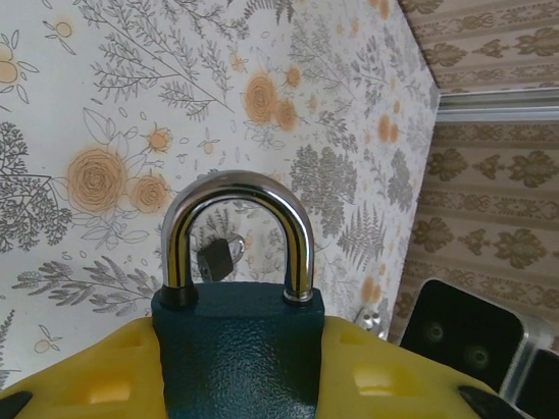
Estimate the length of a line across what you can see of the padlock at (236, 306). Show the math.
Physical size ≈ 3.7 cm
Endpoints: (152, 306), (323, 306)
Size in pixels = 323 - 152 = 171 px
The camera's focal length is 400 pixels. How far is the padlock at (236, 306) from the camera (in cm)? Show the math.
Depth = focal length × physical size / size in pixels = 400 × 3.7 / 171 = 8.7 cm
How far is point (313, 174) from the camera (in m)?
0.44
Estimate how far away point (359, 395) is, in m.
0.06
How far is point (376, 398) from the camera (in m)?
0.06
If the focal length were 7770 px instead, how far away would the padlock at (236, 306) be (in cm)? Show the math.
Depth = focal length × physical size / size in pixels = 7770 × 3.7 / 171 = 168.1 cm
